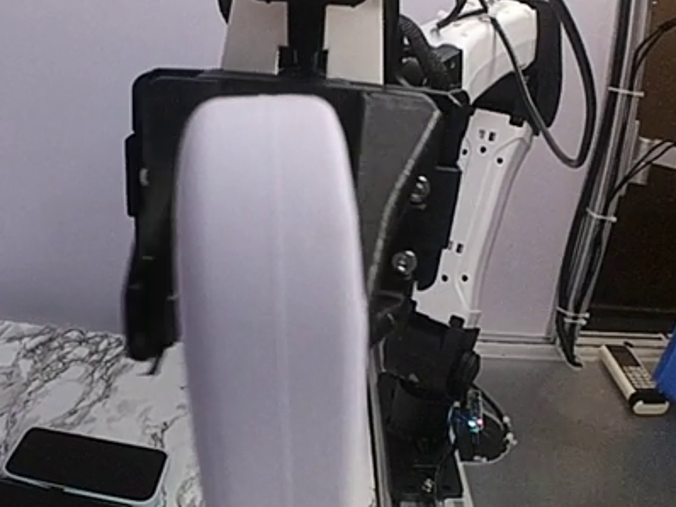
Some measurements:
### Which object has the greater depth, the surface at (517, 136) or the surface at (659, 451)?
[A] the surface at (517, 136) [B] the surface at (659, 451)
B

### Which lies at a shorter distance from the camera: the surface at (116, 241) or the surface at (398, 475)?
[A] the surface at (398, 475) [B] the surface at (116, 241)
A

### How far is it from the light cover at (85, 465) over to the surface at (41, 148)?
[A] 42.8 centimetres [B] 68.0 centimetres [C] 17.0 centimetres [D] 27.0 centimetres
A

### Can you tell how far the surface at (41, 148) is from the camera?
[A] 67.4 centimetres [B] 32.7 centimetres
A

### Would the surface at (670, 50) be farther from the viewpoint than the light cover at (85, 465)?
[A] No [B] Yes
B

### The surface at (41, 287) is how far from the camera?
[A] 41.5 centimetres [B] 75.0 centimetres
B

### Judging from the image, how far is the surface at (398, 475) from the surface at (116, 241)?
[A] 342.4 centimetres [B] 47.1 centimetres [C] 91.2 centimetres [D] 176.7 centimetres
B

